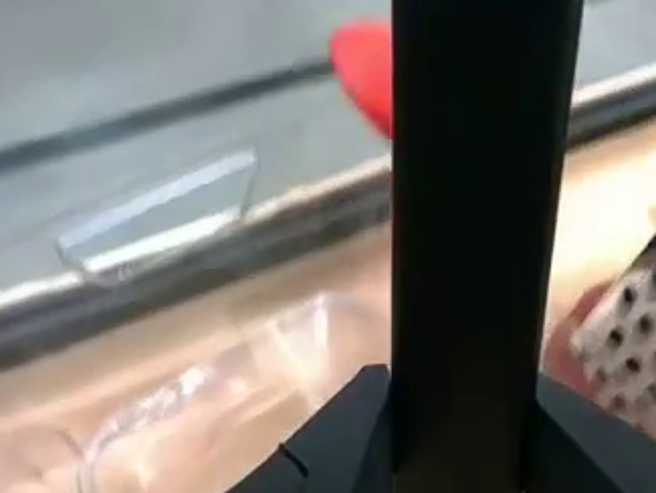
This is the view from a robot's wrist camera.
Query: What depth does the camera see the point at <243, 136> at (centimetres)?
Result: around 177.8 cm
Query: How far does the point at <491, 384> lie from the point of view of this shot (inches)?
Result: around 3.4 in
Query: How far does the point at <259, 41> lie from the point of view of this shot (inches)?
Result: around 79.4 in
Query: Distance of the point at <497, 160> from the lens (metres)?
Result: around 0.077 m
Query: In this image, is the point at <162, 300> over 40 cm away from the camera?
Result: no
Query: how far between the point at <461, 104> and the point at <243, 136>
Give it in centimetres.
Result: around 174.0 cm
